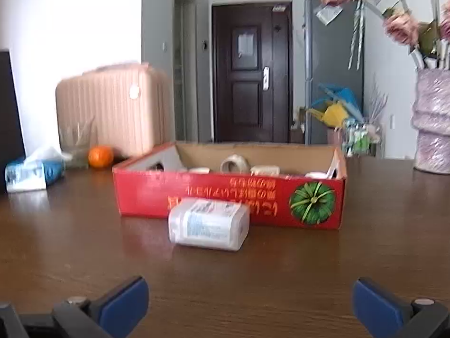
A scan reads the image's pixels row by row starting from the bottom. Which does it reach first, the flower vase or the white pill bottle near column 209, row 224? The white pill bottle
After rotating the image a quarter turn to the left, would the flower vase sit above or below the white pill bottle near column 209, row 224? Above
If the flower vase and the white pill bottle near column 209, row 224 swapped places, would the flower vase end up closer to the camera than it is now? Yes
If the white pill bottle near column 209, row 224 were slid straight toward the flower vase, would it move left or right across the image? Right
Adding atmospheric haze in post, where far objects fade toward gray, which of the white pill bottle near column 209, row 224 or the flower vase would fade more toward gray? The flower vase
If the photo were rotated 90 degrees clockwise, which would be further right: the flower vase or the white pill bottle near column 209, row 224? The flower vase
